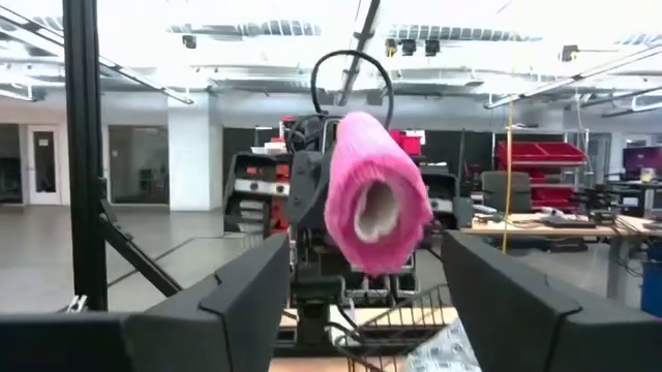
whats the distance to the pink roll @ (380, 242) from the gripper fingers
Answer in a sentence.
The pink roll @ (380, 242) is 1.3 cm away.
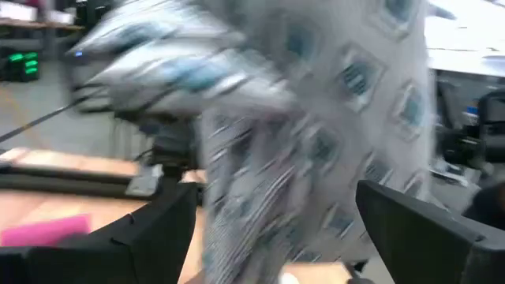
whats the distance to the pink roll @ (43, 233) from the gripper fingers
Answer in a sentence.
The pink roll @ (43, 233) is 43.7 cm away.
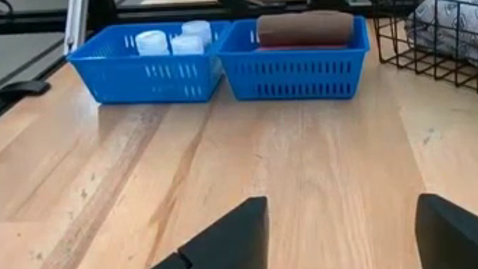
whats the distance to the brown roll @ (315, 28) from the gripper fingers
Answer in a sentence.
The brown roll @ (315, 28) is 40.5 cm away.
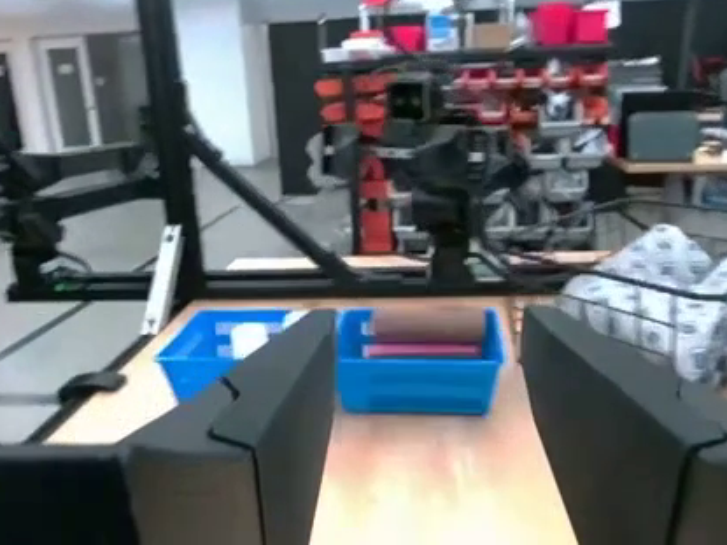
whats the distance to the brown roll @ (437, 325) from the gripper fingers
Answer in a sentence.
The brown roll @ (437, 325) is 42.6 cm away.
